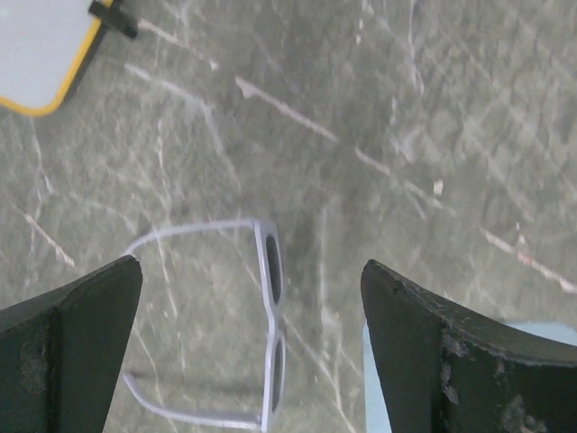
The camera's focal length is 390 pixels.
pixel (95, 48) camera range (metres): 0.35
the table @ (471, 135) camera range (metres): 0.27
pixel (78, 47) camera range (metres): 0.33
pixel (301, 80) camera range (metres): 0.30
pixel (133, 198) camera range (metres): 0.34
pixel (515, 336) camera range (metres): 0.08
